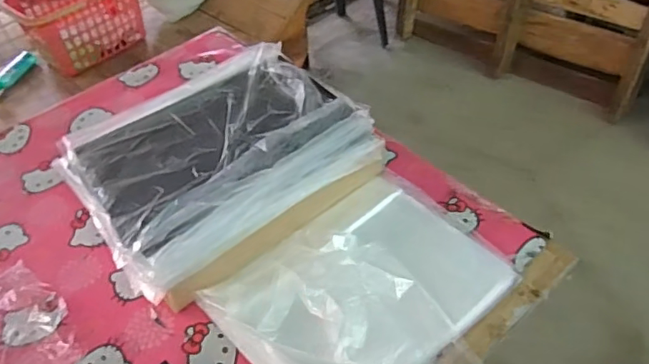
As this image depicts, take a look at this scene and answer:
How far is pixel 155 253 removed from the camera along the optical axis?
67.9cm

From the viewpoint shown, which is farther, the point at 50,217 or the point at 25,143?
the point at 25,143

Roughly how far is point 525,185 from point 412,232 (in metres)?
0.948

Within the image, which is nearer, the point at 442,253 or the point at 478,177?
the point at 442,253

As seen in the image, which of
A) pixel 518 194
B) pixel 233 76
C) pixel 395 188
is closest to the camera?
pixel 395 188

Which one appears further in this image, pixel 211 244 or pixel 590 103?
pixel 590 103

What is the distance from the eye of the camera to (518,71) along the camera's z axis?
2120 millimetres

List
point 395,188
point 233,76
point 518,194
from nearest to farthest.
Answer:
point 395,188, point 233,76, point 518,194

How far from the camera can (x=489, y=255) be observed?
0.753 m

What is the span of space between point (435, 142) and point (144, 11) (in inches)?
44.25

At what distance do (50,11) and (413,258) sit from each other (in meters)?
1.639

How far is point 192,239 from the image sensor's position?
2.260 ft

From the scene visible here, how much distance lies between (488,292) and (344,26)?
2076 mm

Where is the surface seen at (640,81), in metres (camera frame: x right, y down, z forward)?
(1.044, -0.332, 1.805)

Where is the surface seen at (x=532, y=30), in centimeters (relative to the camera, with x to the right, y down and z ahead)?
(75.1, -55.0, 197.8)

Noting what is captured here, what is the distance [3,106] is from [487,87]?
1.630 metres

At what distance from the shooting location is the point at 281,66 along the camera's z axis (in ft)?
2.930

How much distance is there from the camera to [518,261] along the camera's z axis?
2.441 feet

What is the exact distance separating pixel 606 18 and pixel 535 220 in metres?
0.804

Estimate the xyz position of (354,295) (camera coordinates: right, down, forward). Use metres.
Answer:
(0.039, 0.149, 0.720)

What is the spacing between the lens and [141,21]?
1.868 m

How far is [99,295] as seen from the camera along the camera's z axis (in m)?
0.778

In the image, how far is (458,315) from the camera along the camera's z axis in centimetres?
69.7
